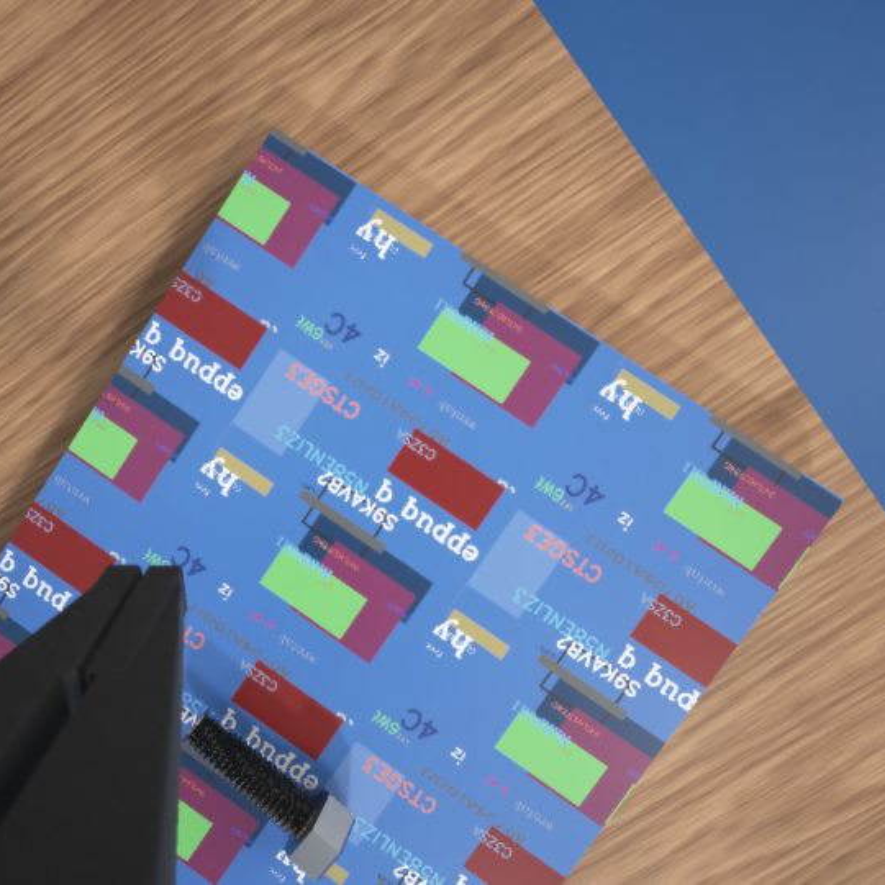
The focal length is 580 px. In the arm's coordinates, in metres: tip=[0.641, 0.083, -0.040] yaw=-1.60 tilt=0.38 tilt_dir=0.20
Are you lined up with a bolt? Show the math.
Bolt: at (277, 797)
Where the gripper would land: (231, 538)
Gap right in the picture ~ 0.015 m
Gap up in the picture ~ -0.060 m
Picture right, in the arm's axes = (cos(yaw), sin(yaw)) = (cos(-1.60), sin(-1.60)) = (-0.029, -1.000)
Picture up, in the arm's axes = (-sin(yaw), cos(yaw)) = (1.000, -0.029)
Move = gap right * picture right + gap up * picture up = 0.015 * (-0.029, -1.000) + (-0.060) * (1.000, -0.029) = (-0.060, -0.013) m
Goal = tip + move = (0.641, 0.083) + (-0.060, -0.013) = (0.581, 0.070) m
Distance to move = sqrt((-0.060)**2 + (-0.013)**2) = 0.061 m
Lined up (within 0.02 m)? 0.061 >= 0.02, so no
